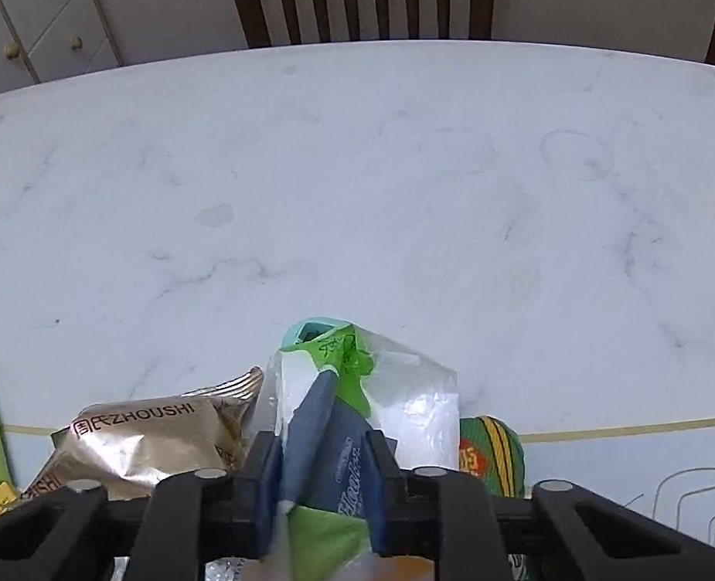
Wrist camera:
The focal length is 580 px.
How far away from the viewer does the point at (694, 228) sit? 285 mm
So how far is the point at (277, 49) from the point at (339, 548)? 380 mm
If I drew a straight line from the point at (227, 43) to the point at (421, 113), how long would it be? 882 mm
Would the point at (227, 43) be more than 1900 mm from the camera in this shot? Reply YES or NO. NO
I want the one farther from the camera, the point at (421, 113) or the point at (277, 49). the point at (277, 49)
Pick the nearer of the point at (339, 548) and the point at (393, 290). the point at (339, 548)
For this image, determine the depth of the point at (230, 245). 300 mm
